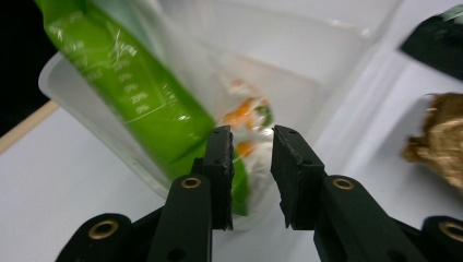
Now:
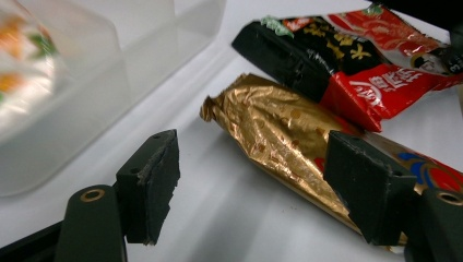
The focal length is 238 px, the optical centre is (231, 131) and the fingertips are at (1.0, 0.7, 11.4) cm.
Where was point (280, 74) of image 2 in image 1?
out of view
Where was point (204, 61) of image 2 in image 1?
[372, 76]
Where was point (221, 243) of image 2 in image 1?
out of view
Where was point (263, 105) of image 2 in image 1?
out of view
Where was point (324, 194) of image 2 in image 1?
out of view
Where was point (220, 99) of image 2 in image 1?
[425, 138]
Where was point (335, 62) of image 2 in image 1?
out of view
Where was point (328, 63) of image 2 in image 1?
out of view
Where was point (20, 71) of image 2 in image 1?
[252, 139]
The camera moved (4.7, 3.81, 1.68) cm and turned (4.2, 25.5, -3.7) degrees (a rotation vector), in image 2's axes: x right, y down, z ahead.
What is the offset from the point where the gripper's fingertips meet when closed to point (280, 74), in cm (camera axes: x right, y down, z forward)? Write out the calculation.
In image 1: out of view, so can't triangulate
Depth by eye ≈ 21.1 cm
Right of the camera = (x - centre x) * depth / focal length = (280 - 231) * 21.1 / 238 = 4.3 cm
Down from the camera = (y - centre y) * depth / focal length = (74 - 131) * 21.1 / 238 = -5.1 cm
From the fingertips = (right, down, depth) - fingertips = (4.3, -5.1, 21.1) - (1.0, 0.7, 11.4) = (3.3, -5.8, 9.7) cm
Between the fingers? no
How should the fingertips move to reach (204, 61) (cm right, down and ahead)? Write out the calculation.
In image 1: (372, 76)
Lens distortion: small
With the camera's turn undone = (372, 76) rotated by (-4.2, -25.5, 3.7) degrees = (254, 105)
Shift in x = 254 - 204 = 50 px
Pixels from centre = 254 - 231 = 23 px
Depth = (focal length * move right - pixels from centre * move ahead) / shift = (238 * 4.7 - 23 * 1.68) / 50 = (1118.6 - 38.64) / 50 = 1079.96 / 50 = 21.6 cm
Right of the camera = (x - centre x) * depth / focal length = (204 - 231) * 21.6 / 238 = -2.5 cm
Down from the camera = (y - centre y) * depth / focal length = (61 - 131) * 21.6 / 238 = -6.4 cm
From the fingertips = (right, down, depth) - fingertips = (-2.5, -6.4, 21.6) - (1.0, 0.7, 11.4) = (-3.5, -7.1, 10.2) cm
Between the fingers? no
